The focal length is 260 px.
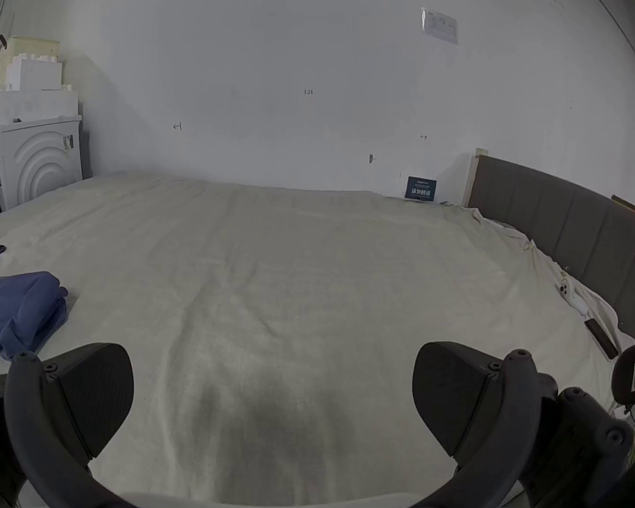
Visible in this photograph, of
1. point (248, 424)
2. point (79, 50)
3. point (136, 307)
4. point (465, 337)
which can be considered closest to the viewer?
point (248, 424)

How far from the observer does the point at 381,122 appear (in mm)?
1113

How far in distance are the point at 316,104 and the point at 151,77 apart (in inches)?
34.13

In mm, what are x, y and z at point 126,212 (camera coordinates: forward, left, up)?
(609, 568, 109)

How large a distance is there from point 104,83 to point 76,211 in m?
0.95

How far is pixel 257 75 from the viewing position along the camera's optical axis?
37.61 inches

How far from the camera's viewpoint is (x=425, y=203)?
117.5 centimetres

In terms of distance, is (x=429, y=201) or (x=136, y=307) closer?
(x=136, y=307)

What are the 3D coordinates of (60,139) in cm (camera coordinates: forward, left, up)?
(70.2, 123.4, 52.4)

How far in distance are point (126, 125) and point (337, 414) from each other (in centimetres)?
151.5

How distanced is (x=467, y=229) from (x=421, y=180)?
47.9 cm

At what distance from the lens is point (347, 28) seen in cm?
87.9

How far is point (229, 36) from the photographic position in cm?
84.3

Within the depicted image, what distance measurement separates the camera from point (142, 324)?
0.31 m

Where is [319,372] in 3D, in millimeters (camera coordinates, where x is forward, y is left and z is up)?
(319, -8, -158)

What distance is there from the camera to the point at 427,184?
1274 millimetres

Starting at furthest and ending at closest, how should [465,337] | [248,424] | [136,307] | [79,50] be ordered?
[79,50], [465,337], [136,307], [248,424]

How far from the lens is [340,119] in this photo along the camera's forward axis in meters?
1.09

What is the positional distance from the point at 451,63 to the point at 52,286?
5.559 ft

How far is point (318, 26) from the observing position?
2.834 feet

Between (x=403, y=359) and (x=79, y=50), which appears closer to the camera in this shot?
(x=403, y=359)

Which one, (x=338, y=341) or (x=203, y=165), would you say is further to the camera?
(x=203, y=165)

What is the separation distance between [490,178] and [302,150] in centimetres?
93.7
